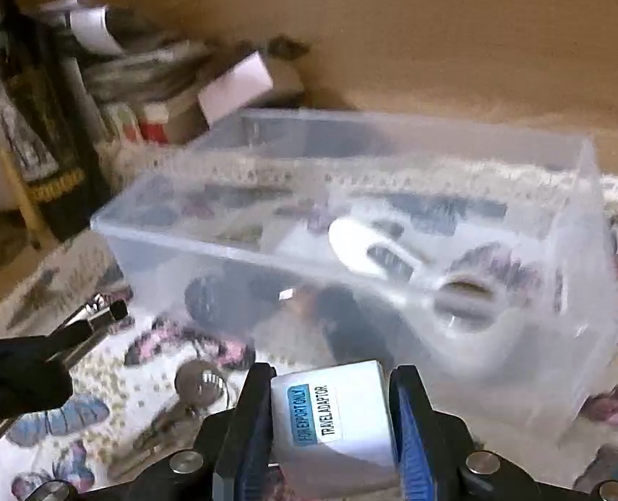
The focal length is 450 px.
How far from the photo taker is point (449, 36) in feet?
1.10

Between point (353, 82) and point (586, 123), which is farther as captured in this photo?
point (353, 82)

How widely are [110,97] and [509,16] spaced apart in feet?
1.13

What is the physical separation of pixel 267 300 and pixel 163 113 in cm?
23.9

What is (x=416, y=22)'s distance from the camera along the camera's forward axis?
0.34 m

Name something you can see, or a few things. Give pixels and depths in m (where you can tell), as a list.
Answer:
- clear plastic box (168, 233)
- white cube adaptor (335, 432): 0.095 m

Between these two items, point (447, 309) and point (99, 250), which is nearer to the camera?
point (447, 309)

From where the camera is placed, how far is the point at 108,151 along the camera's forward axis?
0.38 m

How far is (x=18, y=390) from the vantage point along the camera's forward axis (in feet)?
0.41

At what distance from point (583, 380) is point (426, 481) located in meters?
0.10

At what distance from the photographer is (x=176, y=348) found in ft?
0.79

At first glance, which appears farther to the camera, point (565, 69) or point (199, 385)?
point (565, 69)

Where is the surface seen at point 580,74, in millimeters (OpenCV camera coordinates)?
(228, -153, 308)

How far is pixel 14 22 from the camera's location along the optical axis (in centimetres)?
27.6

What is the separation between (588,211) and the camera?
189 mm

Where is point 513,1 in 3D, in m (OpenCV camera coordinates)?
(0.163, -0.207, 0.296)

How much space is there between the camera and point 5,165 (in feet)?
1.22

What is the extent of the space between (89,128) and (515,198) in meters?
0.36
